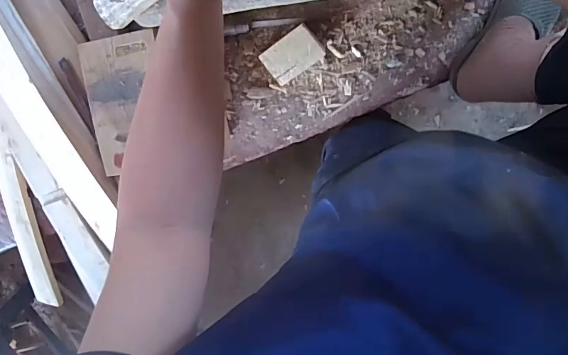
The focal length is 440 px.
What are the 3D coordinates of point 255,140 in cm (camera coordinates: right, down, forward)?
(-4.2, -5.4, 63.9)

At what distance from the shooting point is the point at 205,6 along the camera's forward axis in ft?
0.88

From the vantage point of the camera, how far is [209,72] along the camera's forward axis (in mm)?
284

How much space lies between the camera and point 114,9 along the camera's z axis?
1.385ft

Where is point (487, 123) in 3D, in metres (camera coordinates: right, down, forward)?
(0.607, -0.143, 1.195)

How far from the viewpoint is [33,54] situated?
53.9 cm

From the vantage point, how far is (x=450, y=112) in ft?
3.96

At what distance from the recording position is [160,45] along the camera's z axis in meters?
0.28

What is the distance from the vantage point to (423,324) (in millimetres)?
186

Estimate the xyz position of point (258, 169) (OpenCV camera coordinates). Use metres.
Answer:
(-0.078, -0.024, 1.333)

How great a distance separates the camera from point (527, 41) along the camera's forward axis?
419 millimetres

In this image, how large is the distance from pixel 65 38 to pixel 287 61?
0.33 metres

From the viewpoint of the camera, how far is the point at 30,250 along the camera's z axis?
0.77 metres
